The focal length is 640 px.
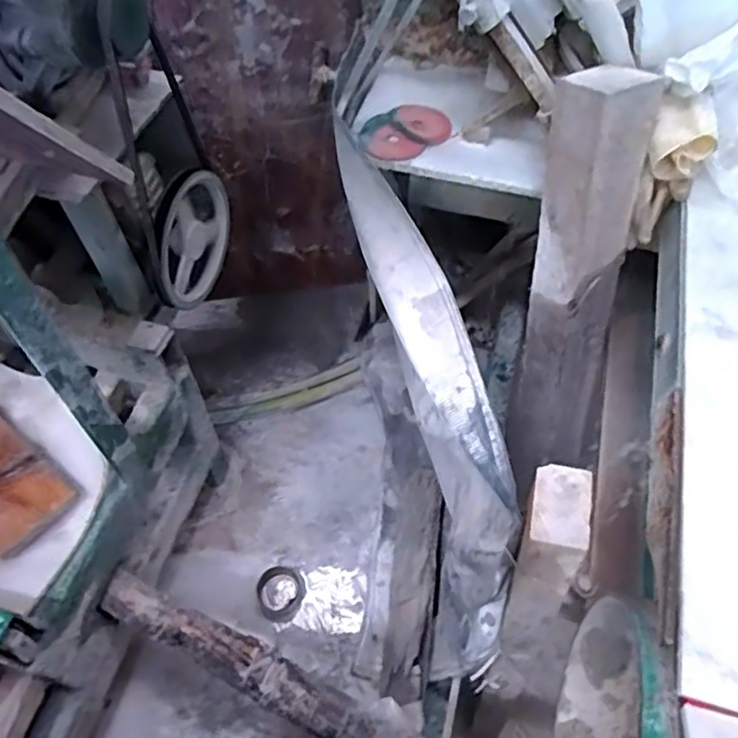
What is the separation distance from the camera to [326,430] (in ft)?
4.521

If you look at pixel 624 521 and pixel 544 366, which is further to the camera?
pixel 544 366

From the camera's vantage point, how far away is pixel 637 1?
2.177 feet

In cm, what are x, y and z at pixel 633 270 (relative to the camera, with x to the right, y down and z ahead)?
(40.5, -15.0, 97.7)

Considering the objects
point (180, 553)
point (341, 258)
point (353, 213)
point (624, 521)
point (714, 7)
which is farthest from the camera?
point (341, 258)

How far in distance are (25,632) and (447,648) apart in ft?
1.772

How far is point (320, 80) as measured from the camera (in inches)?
39.87

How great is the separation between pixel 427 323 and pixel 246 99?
0.568 meters

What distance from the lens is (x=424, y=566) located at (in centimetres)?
103.9

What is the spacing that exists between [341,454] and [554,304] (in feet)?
2.147

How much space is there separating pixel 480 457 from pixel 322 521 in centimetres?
68.5

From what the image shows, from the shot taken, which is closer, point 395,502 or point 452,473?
point 452,473

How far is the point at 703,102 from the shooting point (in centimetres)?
68.4

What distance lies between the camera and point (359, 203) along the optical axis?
33.61 inches

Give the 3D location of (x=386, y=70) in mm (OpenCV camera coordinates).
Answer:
(27, -450, 963)

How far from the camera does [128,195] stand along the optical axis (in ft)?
2.766

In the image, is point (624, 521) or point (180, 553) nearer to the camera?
point (624, 521)

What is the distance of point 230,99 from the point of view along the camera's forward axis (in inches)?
42.02

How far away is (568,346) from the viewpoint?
2.793ft

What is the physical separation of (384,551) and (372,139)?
2.508ft

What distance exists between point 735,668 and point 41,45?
2.764 ft

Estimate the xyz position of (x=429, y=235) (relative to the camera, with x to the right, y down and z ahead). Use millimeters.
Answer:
(149, -325, 1561)

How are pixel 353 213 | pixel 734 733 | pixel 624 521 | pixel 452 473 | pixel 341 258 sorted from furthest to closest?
1. pixel 341 258
2. pixel 452 473
3. pixel 353 213
4. pixel 624 521
5. pixel 734 733
